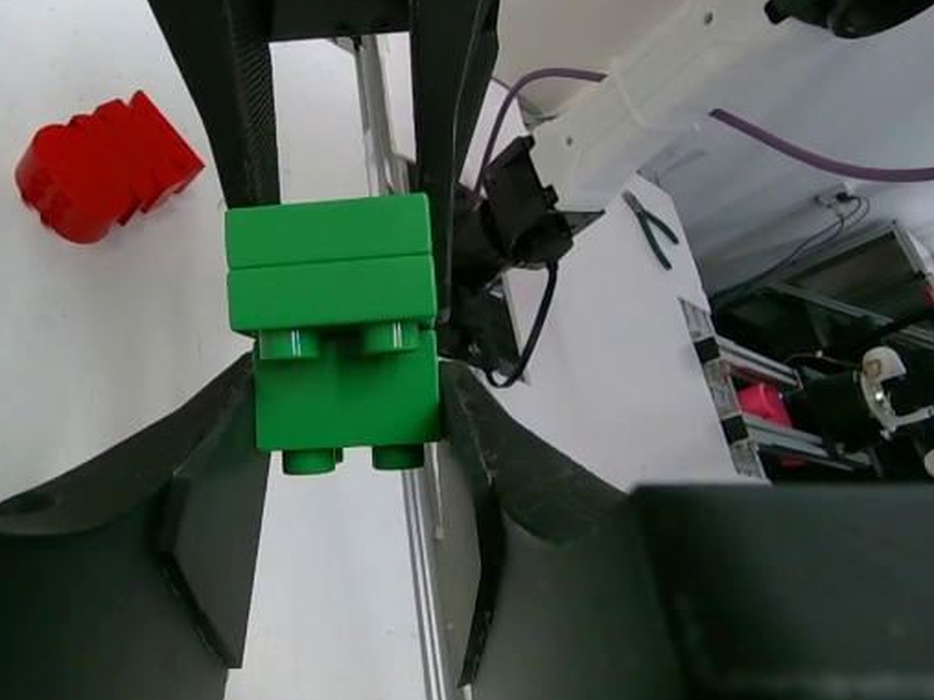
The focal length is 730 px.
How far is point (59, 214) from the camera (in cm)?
40.2
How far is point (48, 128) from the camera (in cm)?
40.1
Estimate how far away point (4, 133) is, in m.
0.419
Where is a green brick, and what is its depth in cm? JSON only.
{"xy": [376, 225], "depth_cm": 11.4}
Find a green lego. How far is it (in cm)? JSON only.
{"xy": [330, 280], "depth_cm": 11.2}
